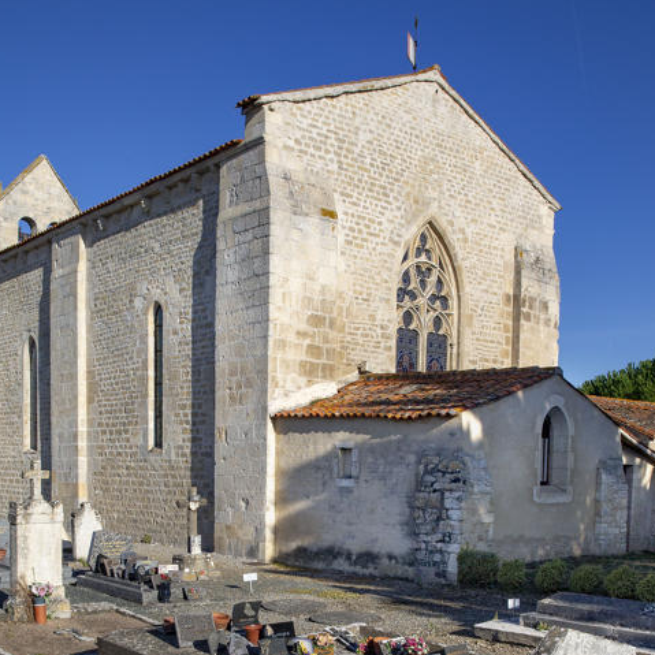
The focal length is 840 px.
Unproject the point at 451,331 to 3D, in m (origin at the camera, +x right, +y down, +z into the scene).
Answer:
(2.94, 0.09, 19.98)

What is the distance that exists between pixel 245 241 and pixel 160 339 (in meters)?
4.15

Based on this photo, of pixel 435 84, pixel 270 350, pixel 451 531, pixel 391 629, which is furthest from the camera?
pixel 435 84

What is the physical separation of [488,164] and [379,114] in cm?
395

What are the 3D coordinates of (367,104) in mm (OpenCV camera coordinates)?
(859, -4837, 18116)

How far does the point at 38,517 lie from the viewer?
37.2 ft

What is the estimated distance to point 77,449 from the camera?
21250 millimetres

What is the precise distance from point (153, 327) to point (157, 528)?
178 inches

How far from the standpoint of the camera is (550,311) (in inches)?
870

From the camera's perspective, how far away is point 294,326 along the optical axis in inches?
641

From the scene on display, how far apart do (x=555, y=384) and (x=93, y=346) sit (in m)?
11.8

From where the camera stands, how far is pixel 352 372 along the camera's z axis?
17.5m

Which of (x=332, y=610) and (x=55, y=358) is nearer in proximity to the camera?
(x=332, y=610)

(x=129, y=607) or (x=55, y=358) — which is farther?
(x=55, y=358)

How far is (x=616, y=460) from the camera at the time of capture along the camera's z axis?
1670 centimetres

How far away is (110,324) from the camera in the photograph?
20.7 metres

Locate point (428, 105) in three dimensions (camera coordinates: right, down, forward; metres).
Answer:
(2.36, -5.18, 19.57)

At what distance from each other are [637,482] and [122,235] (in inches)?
518

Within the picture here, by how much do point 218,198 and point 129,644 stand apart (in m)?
10.8

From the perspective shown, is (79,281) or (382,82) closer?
(382,82)

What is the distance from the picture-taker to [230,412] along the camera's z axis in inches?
655

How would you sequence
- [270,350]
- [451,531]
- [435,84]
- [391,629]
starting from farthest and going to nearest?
[435,84], [270,350], [451,531], [391,629]

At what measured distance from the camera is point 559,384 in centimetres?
1535
